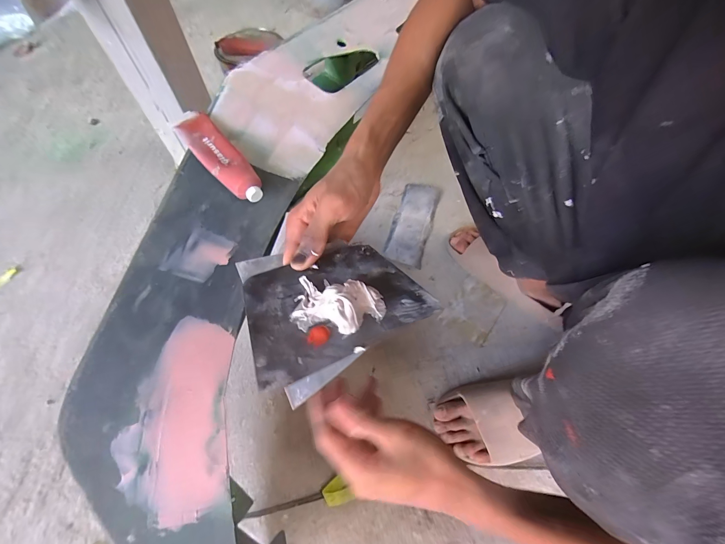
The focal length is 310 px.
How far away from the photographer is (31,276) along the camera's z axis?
734 millimetres

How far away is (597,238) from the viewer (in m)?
0.276

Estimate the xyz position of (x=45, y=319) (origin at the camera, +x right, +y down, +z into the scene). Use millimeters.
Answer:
(-663, 100, 657)

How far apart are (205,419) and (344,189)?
26.4 cm

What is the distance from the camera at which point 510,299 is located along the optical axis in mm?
645

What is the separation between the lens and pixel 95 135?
102.7 cm

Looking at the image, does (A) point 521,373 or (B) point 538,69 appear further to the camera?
(A) point 521,373

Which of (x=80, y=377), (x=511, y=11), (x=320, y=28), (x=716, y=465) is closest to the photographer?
(x=716, y=465)

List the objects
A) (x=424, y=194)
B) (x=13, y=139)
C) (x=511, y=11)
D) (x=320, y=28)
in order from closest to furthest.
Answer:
1. (x=511, y=11)
2. (x=320, y=28)
3. (x=424, y=194)
4. (x=13, y=139)

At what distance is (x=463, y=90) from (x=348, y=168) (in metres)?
0.147

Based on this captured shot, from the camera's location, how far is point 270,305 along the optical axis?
23.0cm

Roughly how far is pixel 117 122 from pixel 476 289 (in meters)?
1.231

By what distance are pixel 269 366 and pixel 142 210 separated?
79.7cm

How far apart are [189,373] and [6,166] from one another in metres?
1.224

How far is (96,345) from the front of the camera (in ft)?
1.054

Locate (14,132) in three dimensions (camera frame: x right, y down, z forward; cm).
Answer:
(-122.1, -49.0, 110.4)

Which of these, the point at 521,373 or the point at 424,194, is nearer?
the point at 521,373

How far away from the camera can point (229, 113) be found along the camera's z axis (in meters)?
0.457

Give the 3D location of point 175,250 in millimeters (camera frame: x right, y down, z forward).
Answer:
(-220, -26, 370)

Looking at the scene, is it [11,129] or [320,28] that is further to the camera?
[11,129]

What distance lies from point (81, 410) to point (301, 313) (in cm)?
25.8

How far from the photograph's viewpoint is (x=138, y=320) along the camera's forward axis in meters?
0.336

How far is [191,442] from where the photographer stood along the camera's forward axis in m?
0.307
